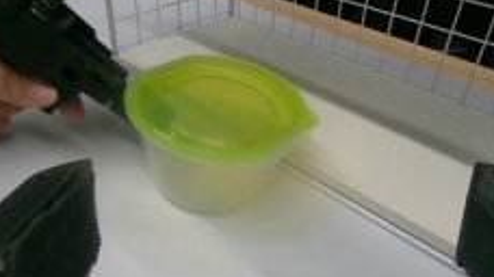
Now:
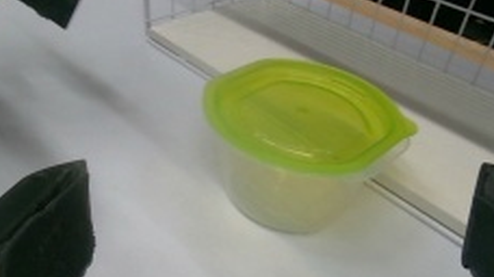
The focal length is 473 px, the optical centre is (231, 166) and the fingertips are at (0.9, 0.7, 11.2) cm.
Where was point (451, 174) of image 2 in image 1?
[388, 167]
